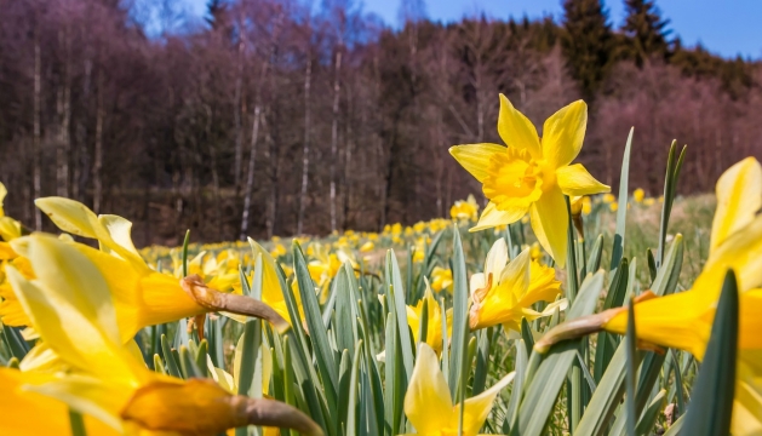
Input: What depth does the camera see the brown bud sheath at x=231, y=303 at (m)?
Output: 0.21m
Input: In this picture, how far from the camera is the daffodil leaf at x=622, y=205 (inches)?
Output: 12in
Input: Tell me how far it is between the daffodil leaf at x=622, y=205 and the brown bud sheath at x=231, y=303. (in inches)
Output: 7in
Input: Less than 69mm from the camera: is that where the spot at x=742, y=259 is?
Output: No
